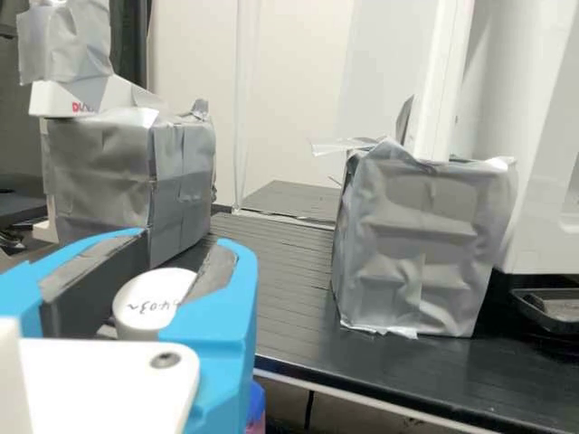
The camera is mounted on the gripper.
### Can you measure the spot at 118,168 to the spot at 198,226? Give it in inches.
Around 3.9 in.

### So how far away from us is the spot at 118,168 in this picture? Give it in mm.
Around 292 mm.

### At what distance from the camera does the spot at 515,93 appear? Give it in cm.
Around 26.3 cm.

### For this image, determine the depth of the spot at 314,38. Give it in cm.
Around 102.0 cm.

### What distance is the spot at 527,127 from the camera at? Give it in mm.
Around 252 mm.

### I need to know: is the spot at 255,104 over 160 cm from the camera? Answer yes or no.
No.

